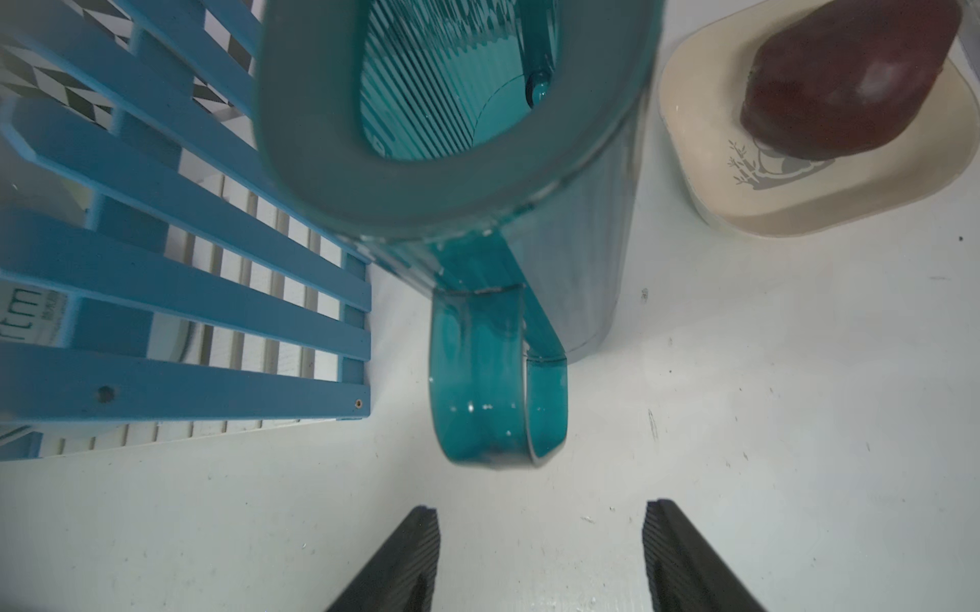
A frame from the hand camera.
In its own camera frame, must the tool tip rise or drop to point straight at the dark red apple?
Up
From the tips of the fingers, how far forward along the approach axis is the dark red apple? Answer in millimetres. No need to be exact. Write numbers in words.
One hundred forty-six millimetres
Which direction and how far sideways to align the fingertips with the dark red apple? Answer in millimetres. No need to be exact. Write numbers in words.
Right: one hundred seventy-one millimetres
